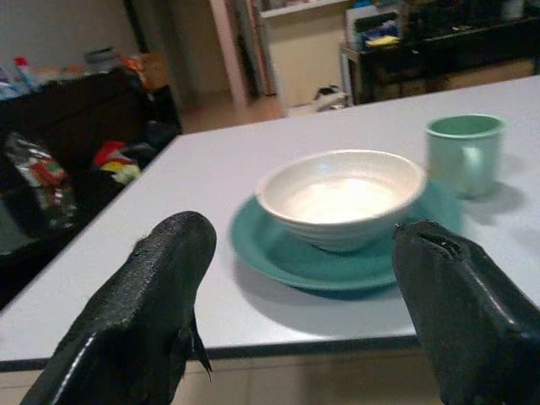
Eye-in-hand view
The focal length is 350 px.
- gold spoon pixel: not found
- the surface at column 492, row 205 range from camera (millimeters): 371
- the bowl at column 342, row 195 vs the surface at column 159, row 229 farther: bowl at column 342, row 195
